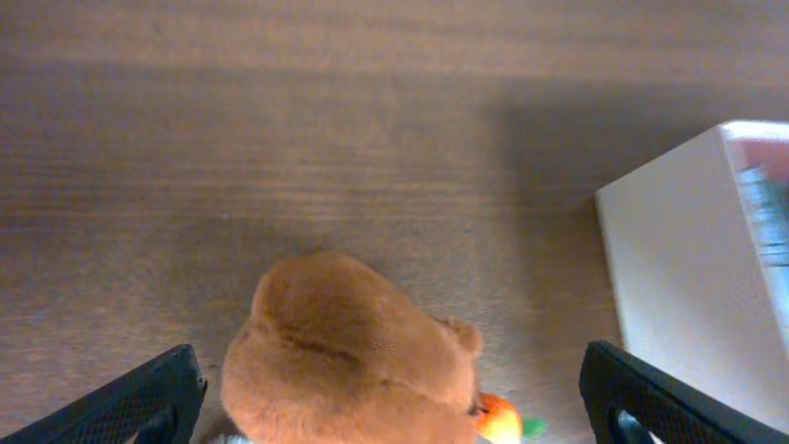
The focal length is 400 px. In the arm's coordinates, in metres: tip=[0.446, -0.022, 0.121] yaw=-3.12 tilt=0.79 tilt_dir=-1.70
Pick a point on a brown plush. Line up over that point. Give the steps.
Brown plush: at (349, 369)
Spot straight below the gripper: (375, 362)
Gap right in the image ~ -0.008 m
Gap up in the image ~ -0.002 m
Image right, in the arm's axes = (cos(yaw), sin(yaw)) = (cos(-3.12), sin(-3.12)) = (-1.000, -0.022)
Image up, in the arm's axes = (-sin(yaw), cos(yaw)) = (0.022, -1.000)
Move = gap right * image right + gap up * image up = -0.008 * (-1.000, -0.022) + (-0.002) * (0.022, -1.000) = (0.008, 0.002) m
New position = tip + move = (0.446, -0.022) + (0.008, 0.002) = (0.454, -0.020) m
Length of the move = sqrt(0.008**2 + 0.002**2) = 0.008 m
Lined up to begin with (within 0.02 m)? 0.008 < 0.02, so yes
